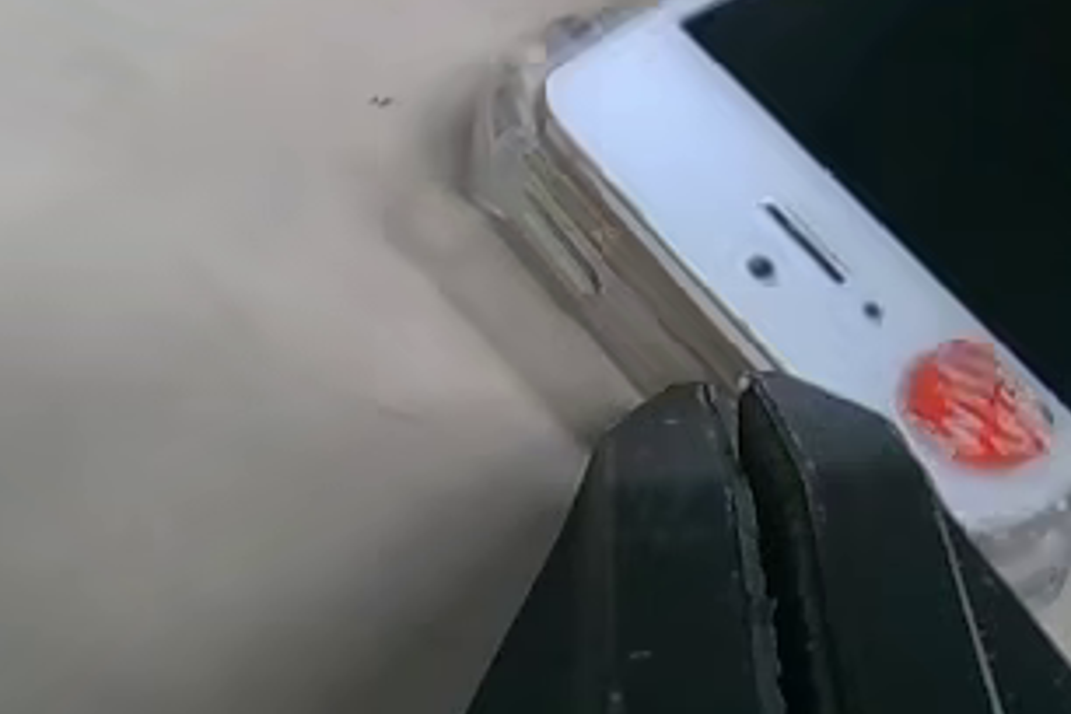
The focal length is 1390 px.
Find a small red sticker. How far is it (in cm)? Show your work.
Position in the image: (978, 404)
Edges: (927, 354), (1014, 467)
Size in the image = √((1014 − 927)² + (467 − 354)²) = 143 px
Physical size ≈ 1.1 cm
Depth = focal length × physical size ÷ size in the image = 1390 × 1.1 ÷ 143 = 10.7 cm
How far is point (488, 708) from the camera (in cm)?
6.8
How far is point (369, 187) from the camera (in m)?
0.116
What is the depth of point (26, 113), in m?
0.113
